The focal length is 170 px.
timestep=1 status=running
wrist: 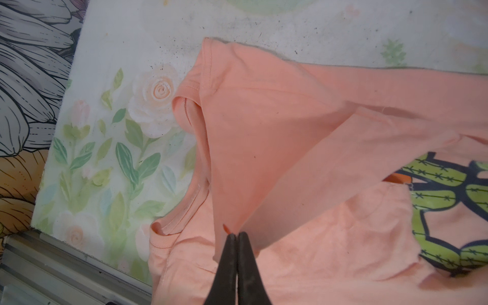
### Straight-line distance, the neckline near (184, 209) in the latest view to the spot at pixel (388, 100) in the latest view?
roughly 24.3 cm

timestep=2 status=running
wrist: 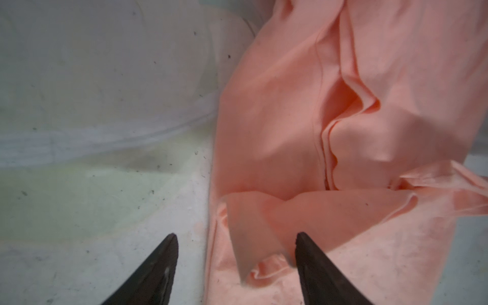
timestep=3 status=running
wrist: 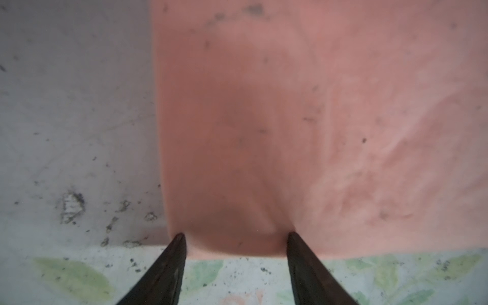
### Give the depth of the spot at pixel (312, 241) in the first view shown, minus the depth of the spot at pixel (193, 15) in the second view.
6.4 cm

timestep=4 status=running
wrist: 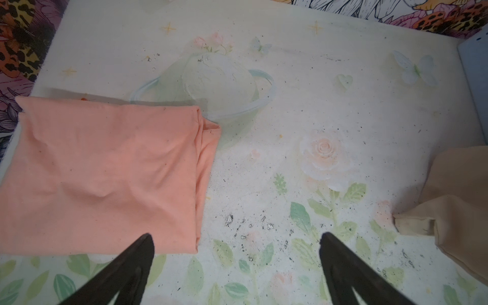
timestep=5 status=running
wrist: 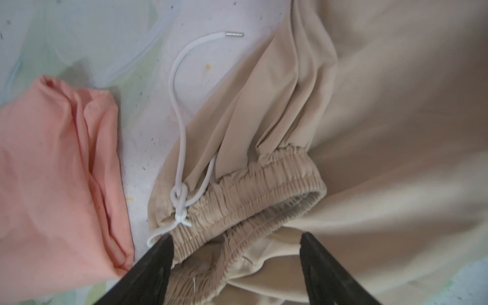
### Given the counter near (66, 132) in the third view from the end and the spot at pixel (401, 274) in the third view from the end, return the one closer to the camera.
the counter near (66, 132) in the third view from the end

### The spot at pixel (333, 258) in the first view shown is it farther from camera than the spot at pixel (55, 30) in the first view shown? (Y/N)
N

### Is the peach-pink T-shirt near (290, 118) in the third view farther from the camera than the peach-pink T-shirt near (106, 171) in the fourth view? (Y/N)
N

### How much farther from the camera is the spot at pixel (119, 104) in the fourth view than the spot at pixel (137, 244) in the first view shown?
5.8 cm

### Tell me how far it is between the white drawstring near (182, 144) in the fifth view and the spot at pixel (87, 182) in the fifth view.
roughly 10.9 cm

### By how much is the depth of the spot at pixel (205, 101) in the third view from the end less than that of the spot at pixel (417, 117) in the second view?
7.1 cm

